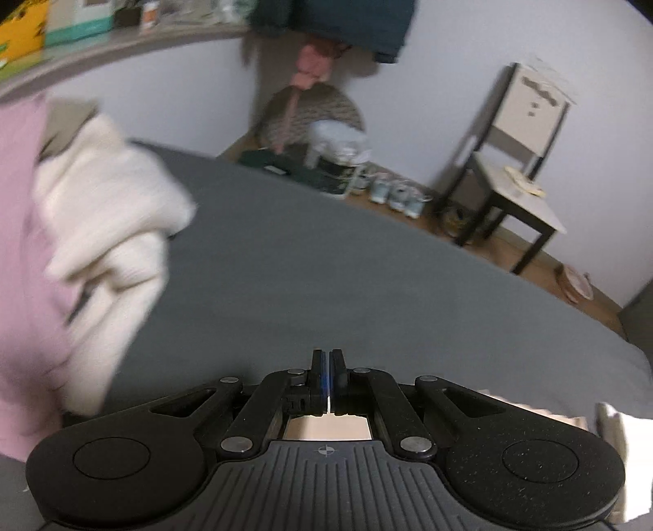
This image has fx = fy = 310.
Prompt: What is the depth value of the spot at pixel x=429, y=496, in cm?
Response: 4.5 centimeters

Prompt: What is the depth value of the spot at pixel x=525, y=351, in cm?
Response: 30.8 centimeters

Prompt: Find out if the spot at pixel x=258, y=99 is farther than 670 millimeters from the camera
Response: yes

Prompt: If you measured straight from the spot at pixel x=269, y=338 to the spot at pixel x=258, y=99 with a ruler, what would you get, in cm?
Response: 133.9 centimeters

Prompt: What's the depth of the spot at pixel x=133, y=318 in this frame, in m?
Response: 0.172 meters

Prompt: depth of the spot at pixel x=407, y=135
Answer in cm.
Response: 130.8 centimeters

